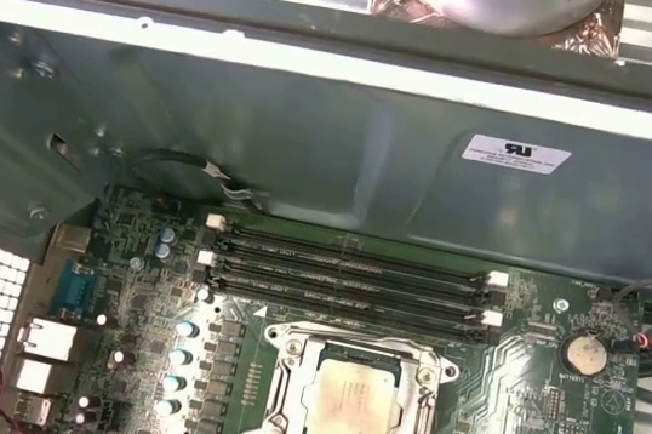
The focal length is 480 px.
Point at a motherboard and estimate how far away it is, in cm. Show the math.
Position in the image: (253, 337)
Opposite edges: (72, 377), (636, 360)
Size in the image = √((636 - 72)² + (377 - 360)²) = 564 px
Physical size ≈ 29.5 cm
Depth = focal length × physical size / size in the image = 480 × 29.5 / 564 = 25.1 cm
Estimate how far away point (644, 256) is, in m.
0.21
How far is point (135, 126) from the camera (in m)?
0.20
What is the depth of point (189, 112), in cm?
17.7
